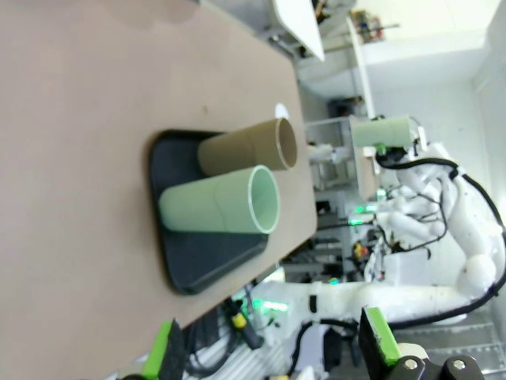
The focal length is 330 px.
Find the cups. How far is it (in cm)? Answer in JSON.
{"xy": [218, 205], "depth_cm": 40.7}
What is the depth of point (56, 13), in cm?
32.5
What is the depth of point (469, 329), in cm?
399.2
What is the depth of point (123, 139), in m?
0.427
